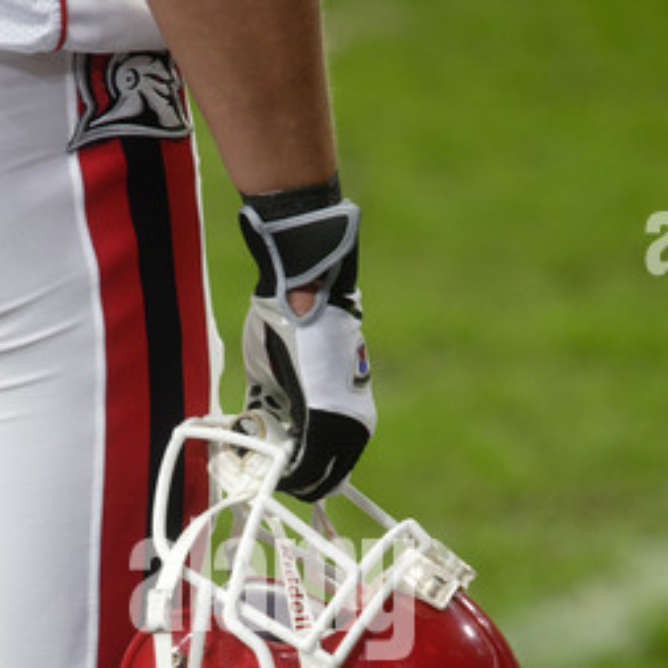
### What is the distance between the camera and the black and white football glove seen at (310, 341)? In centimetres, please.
Estimated at 180.2 centimetres.

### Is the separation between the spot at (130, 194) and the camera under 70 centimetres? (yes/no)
no

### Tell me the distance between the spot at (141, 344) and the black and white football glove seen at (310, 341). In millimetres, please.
That's roughly 99 millimetres.

